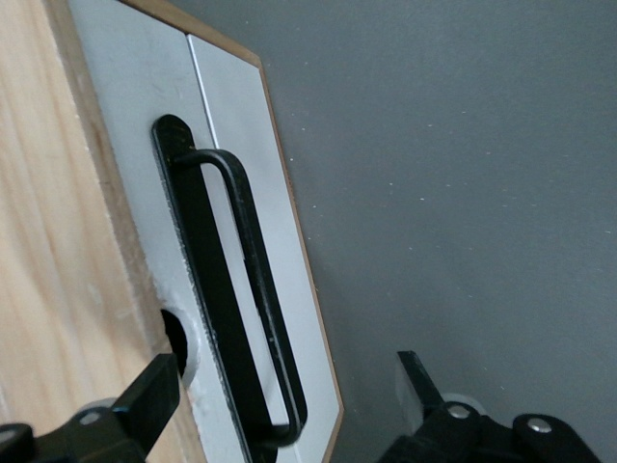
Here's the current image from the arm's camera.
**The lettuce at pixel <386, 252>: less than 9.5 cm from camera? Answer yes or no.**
can't see any lettuce

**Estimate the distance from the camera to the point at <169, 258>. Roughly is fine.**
17 cm

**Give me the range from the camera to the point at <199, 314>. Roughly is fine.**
19 cm

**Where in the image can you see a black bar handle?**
<267, 300>

